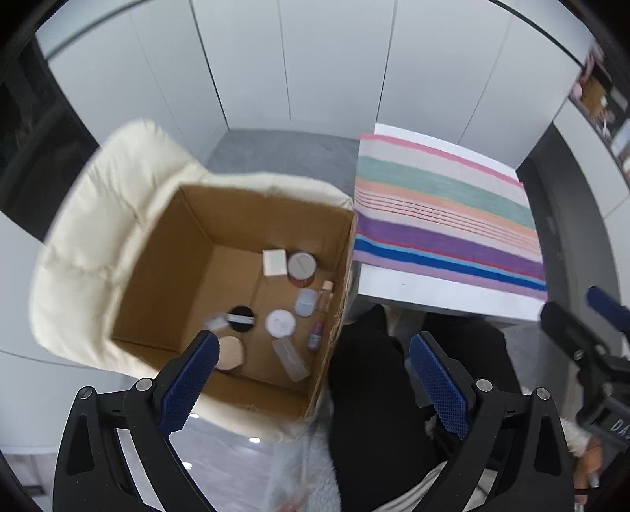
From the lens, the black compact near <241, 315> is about 45.4 centimeters away.
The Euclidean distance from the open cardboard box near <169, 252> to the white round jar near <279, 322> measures 24.5 centimeters.
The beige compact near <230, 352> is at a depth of 42.0 centimeters.
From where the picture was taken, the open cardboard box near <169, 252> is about 36.5 centimeters away.
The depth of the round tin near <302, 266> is 45.3 centimeters.
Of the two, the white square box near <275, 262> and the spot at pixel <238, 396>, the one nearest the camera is the spot at pixel <238, 396>.
